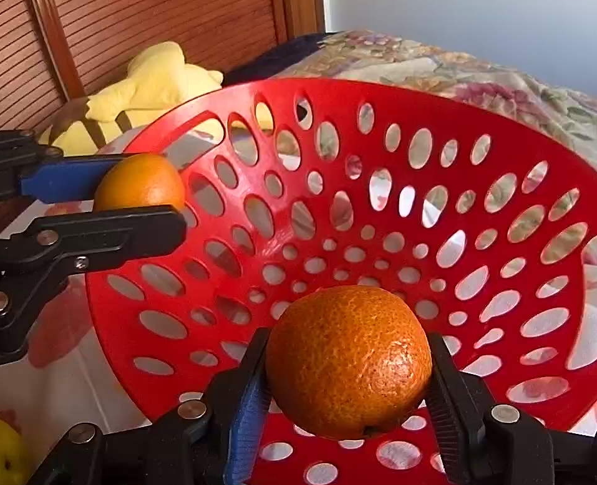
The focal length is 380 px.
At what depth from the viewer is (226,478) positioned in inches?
2.63

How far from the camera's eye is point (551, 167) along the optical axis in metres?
0.168

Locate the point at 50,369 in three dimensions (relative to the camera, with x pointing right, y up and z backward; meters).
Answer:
(-0.180, -0.089, -0.222)

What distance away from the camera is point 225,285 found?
0.733ft

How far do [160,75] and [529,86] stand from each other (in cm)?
95.4

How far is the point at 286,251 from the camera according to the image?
25.8cm

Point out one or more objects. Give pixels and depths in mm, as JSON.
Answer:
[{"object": "red perforated basket", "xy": [482, 118], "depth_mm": 204}]

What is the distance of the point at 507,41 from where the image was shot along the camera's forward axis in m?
1.485

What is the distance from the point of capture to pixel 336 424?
0.278ft

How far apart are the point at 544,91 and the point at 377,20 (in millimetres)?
1313

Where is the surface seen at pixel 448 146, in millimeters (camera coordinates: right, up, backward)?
(95, 62, -227)

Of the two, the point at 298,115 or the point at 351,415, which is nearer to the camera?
the point at 351,415

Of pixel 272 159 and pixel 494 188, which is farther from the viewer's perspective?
pixel 272 159

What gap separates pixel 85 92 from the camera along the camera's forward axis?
2.365 feet

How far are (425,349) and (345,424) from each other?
28mm

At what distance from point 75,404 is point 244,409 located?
7.62 inches

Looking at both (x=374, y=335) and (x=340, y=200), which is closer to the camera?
(x=374, y=335)

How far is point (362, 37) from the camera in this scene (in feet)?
3.774
